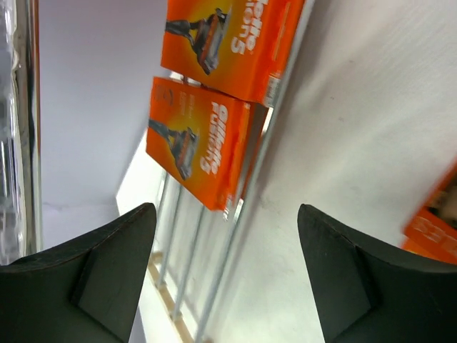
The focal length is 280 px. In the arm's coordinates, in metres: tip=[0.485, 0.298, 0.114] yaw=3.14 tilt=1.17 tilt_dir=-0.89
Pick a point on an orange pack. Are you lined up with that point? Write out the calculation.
Orange pack: at (198, 125)
Spot straight below the gripper: (339, 190)
Gap right in the picture ~ -0.111 m
Gap up in the picture ~ 0.053 m
Picture right, in the arm's axes = (cos(yaw), sin(yaw)) = (cos(3.14), sin(3.14)) = (-1.000, 0.002)
Picture up, in the arm's axes = (-sin(yaw), cos(yaw)) = (-0.002, -1.000)
Move = gap right * picture right + gap up * picture up = -0.111 * (-1.000, 0.002) + 0.053 * (-0.002, -1.000) = (0.111, -0.053) m
Target = tip + move = (0.485, 0.298) + (0.111, -0.053) = (0.596, 0.245) m
Distance to move = sqrt(0.111**2 + (-0.053)**2) = 0.123 m
Lined up (within 0.02 m)? 0.123 >= 0.02, so no
